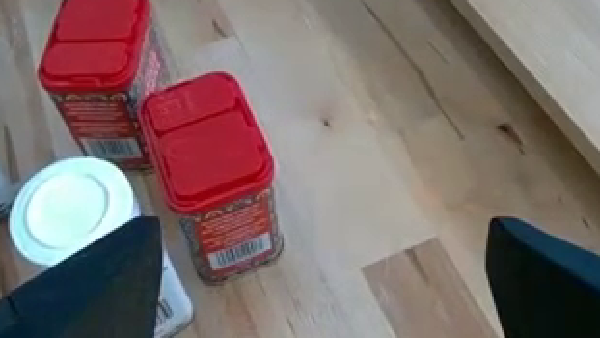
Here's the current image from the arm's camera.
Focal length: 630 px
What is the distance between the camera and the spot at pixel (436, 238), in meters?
Around 0.325 m.
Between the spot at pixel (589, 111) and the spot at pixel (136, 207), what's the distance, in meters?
Around 0.225 m.
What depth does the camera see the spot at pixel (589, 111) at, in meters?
Around 0.314 m.
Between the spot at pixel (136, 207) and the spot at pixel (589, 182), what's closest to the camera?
The spot at pixel (136, 207).
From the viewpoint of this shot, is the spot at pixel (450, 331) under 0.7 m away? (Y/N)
Y.
